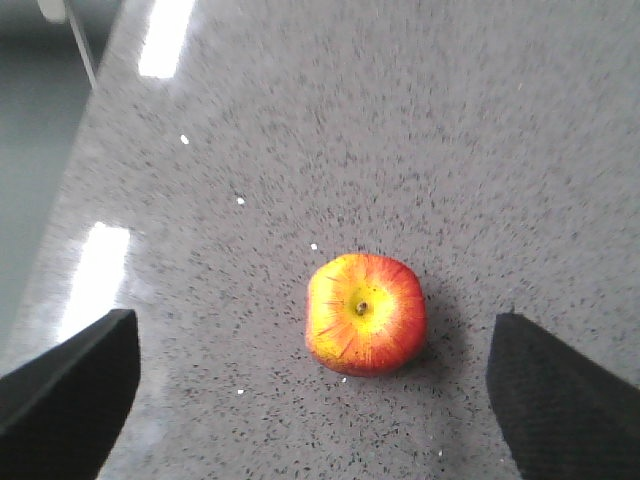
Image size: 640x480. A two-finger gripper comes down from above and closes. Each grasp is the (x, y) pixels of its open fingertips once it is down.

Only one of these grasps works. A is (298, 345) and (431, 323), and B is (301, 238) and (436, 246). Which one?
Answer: A

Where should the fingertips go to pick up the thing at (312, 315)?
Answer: [[291, 318], [438, 321]]

